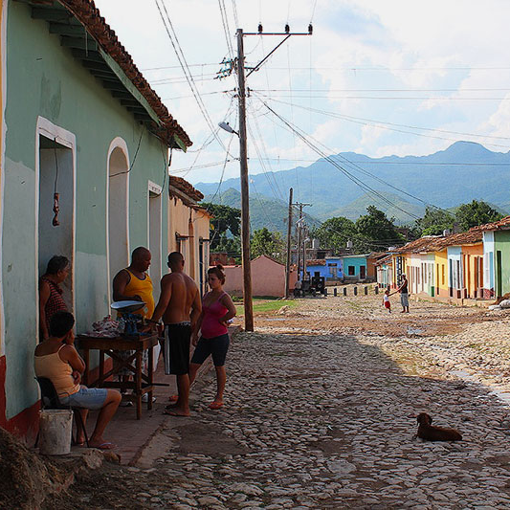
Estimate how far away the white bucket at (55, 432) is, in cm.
480.5
